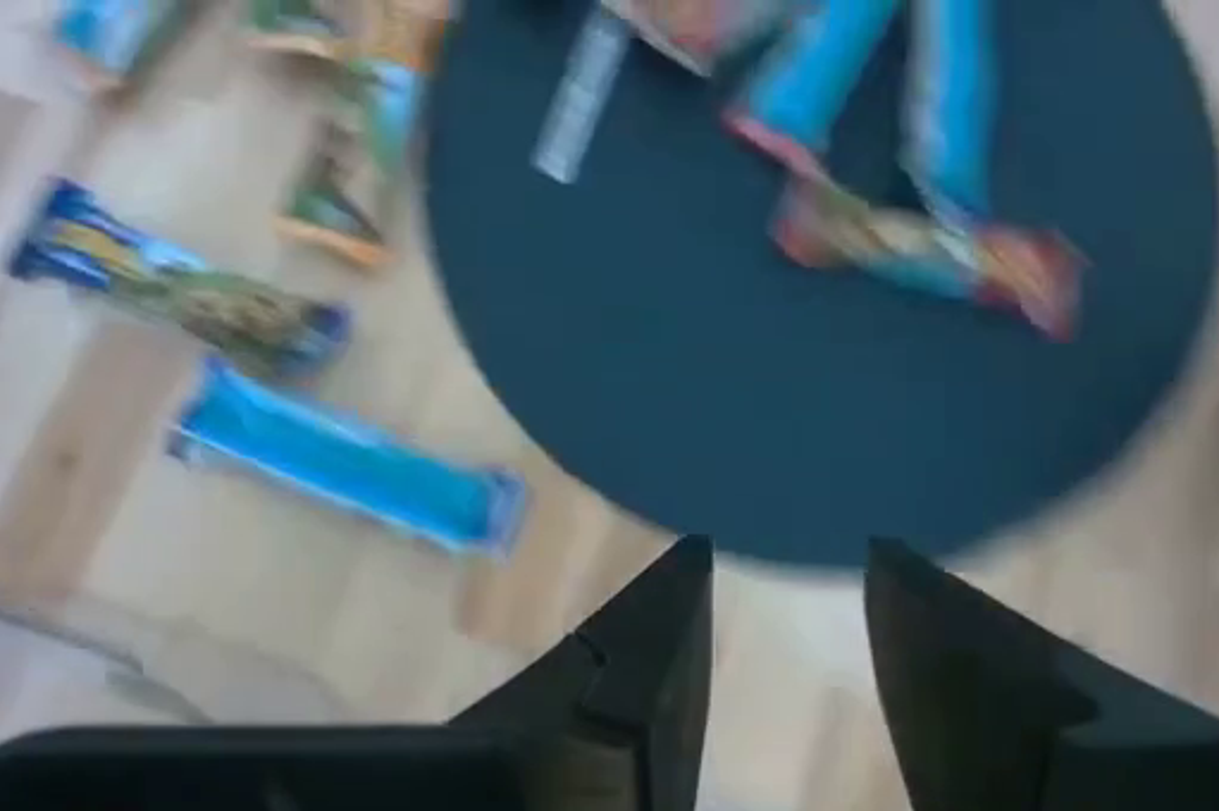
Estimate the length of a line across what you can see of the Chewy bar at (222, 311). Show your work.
Real span ~ 12.2 cm
Edge pixels: (32, 224), (329, 360)
Span in pixels = sqrt((329 - 32)**2 + (360 - 224)**2) = 327 px
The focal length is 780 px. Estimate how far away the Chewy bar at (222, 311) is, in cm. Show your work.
Distance = focal length * real span / span in pixels = 780 * 12.2 / 327 = 29.1 cm
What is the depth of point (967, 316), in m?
0.344
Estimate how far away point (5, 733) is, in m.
0.279
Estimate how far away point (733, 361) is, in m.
0.330
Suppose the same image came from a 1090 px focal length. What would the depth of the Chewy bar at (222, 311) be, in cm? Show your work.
Distance = focal length * real span / span in pixels = 1090 * 12.2 / 327 = 40.7 cm
